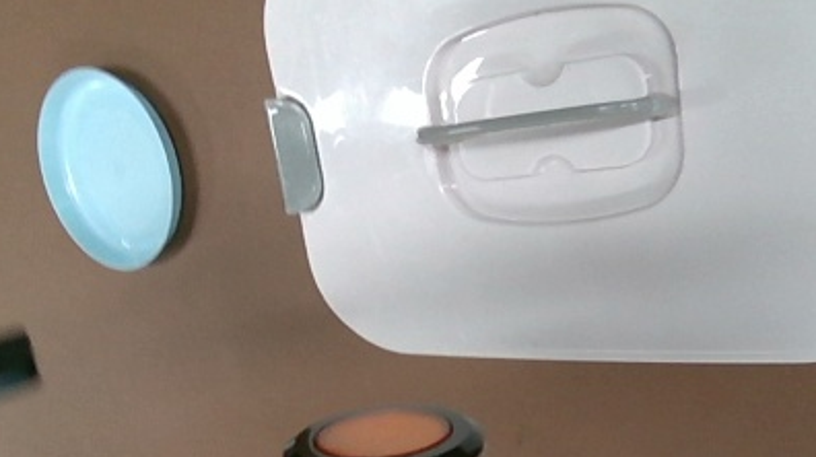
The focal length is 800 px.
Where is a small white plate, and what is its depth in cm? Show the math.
Position in the image: (110, 165)
Edges: (62, 74), (155, 258)
Size in pixels = √((155 - 62)² + (258 - 74)²) = 206 px
Actual size ≈ 18.5 cm
Distance = focal length · actual size / size in pixels = 800 · 18.5 / 206 = 71.8 cm
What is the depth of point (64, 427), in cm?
93.2
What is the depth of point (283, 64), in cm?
43.3
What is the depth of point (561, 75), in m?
0.37
